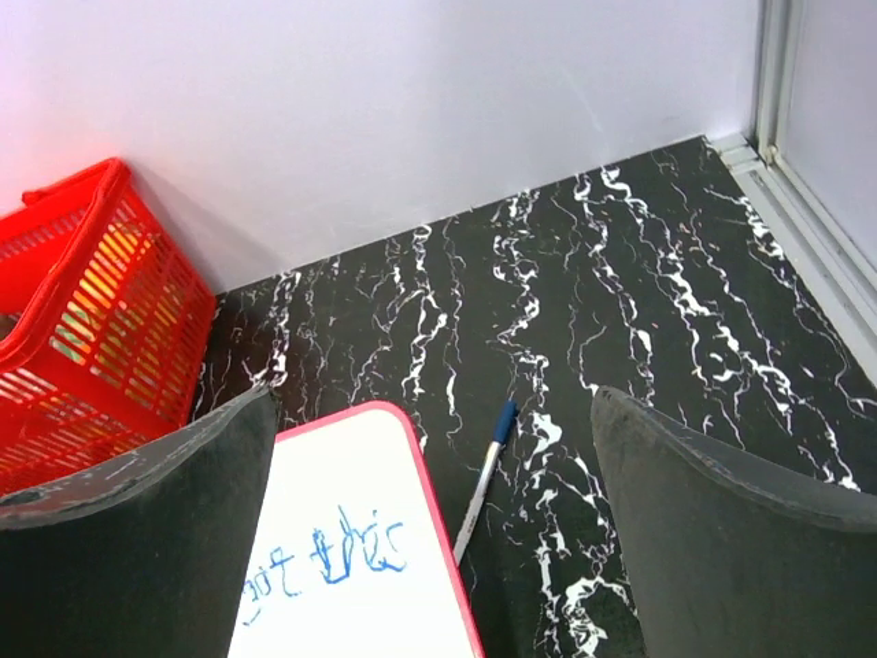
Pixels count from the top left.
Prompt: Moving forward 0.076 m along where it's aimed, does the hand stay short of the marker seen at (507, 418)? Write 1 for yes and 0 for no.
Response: 1

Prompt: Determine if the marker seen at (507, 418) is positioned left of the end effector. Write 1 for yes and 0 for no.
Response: 0

